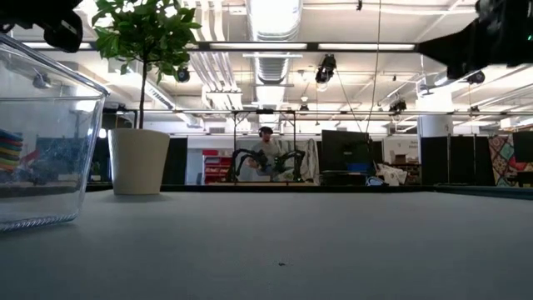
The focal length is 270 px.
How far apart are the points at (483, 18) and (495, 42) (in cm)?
6.9
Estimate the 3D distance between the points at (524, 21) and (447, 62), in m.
0.113
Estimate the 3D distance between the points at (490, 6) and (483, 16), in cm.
2.4
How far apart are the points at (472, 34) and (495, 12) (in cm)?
5.1
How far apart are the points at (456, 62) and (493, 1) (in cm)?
8.9
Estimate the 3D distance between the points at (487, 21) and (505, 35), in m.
0.121
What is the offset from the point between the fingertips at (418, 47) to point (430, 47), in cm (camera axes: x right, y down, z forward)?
1.1, 0.5, -1.4
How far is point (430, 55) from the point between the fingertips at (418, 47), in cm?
2.3
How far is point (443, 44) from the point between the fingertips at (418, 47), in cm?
3.4
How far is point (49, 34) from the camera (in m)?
0.409
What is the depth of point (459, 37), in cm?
40.7
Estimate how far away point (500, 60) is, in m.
0.404
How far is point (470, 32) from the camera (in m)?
0.397
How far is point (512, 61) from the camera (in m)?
0.404
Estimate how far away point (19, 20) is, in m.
0.360
